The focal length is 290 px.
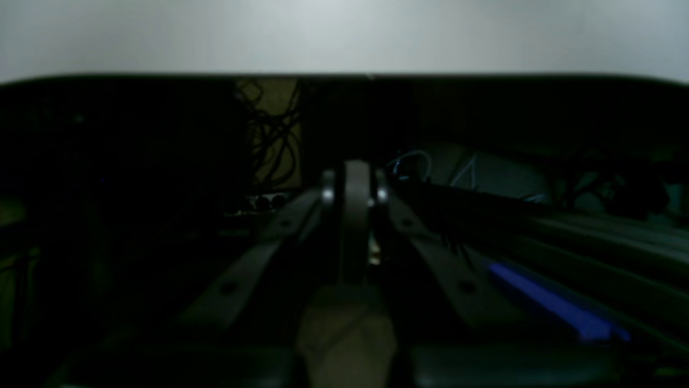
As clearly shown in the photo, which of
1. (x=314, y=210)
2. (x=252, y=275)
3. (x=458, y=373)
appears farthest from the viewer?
(x=314, y=210)

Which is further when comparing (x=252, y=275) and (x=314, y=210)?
(x=314, y=210)

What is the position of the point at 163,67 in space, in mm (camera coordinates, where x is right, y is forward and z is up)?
(-73, 114, 51)

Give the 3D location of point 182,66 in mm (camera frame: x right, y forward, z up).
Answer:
(-66, 114, 51)

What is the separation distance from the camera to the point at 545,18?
0.411 ft

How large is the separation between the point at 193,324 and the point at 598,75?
0.180m

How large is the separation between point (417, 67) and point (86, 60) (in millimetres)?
131

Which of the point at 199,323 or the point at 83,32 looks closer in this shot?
the point at 199,323

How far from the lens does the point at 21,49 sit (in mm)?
109

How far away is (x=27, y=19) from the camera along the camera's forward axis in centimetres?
10.8

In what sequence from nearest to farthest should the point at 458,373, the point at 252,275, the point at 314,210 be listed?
the point at 458,373 < the point at 252,275 < the point at 314,210

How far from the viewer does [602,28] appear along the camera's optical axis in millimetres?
128

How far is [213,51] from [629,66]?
18.2 cm

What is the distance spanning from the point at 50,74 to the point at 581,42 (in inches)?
8.69

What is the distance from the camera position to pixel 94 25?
0.362 ft

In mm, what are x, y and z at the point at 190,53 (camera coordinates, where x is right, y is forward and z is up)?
(-63, 114, 56)

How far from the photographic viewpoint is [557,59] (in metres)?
0.128

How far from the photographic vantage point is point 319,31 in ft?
0.387

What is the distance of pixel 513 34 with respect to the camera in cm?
12.5

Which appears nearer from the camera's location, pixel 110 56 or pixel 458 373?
pixel 458 373

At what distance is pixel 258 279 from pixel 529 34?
5.73 inches

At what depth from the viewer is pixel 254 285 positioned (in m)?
0.063
